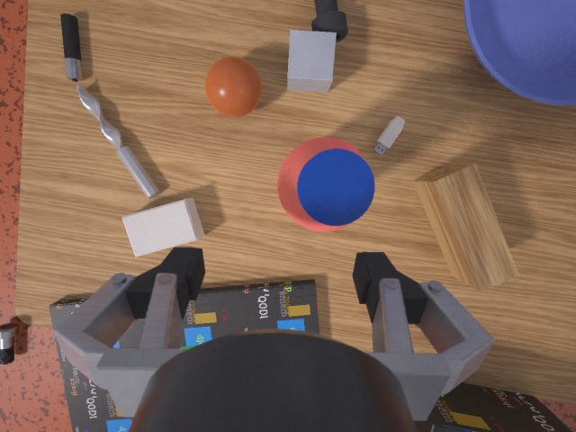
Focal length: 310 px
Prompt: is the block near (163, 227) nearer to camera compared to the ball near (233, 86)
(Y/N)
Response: N

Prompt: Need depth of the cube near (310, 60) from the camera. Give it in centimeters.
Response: 20.8 cm

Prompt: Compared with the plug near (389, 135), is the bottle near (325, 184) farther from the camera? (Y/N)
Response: N

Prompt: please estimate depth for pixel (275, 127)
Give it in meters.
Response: 0.243 m

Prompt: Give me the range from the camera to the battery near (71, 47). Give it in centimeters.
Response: 22.7 cm

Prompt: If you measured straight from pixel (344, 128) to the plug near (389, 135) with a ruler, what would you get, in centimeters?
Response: 3.4 cm

